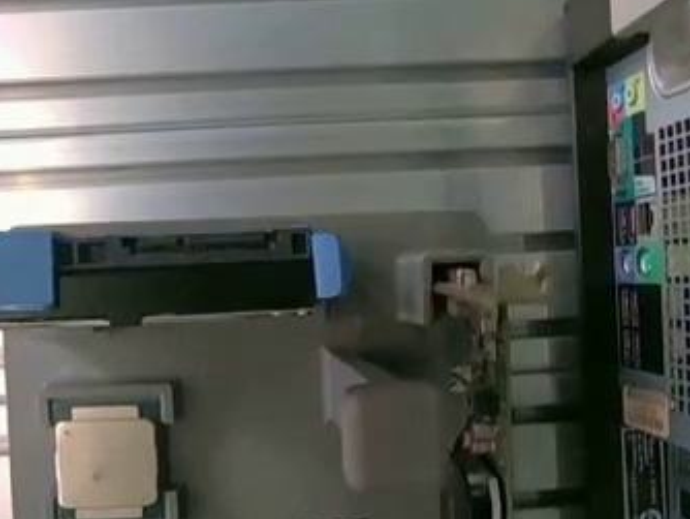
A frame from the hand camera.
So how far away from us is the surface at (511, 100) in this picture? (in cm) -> 38.6 centimetres.
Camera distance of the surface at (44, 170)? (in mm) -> 359 millimetres.
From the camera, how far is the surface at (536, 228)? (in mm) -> 385 millimetres.
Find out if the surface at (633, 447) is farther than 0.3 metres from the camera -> Yes.
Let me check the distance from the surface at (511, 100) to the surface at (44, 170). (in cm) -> 21.5 centimetres.
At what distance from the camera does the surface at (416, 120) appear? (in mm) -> 382 millimetres.
